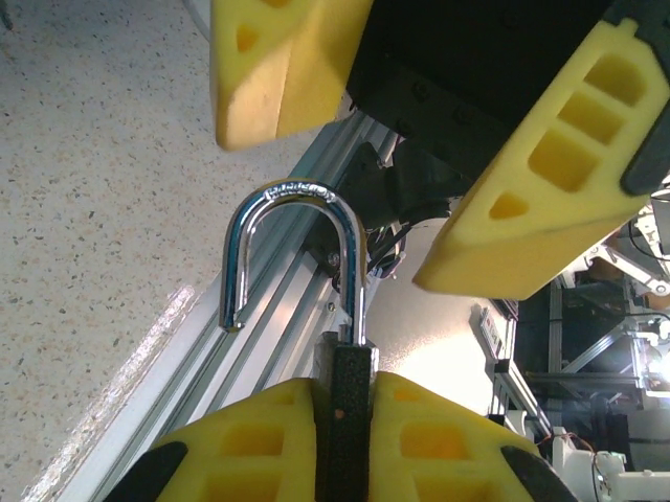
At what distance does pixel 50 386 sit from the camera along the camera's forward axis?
23.2 cm

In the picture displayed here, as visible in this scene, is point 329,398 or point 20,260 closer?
point 329,398

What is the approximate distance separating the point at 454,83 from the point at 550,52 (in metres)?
0.028

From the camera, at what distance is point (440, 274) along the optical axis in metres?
0.070

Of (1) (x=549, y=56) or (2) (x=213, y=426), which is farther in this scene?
(1) (x=549, y=56)

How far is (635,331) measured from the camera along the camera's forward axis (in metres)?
3.183

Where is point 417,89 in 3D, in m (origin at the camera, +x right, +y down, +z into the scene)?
(0.027, -0.053, 0.134)

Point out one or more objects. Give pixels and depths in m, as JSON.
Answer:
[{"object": "padlock", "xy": [345, 429], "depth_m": 0.069}]

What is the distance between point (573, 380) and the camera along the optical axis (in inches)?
121.27

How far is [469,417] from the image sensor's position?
7.1 cm

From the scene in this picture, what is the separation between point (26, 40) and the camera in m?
0.256

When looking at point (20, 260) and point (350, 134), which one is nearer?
point (20, 260)

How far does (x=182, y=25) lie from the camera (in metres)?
0.350

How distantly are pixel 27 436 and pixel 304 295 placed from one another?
9.27 inches

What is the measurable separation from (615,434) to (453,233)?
3627 mm

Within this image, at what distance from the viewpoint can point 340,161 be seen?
492 mm

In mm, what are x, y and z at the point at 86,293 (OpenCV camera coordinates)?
(-156, 27, 254)
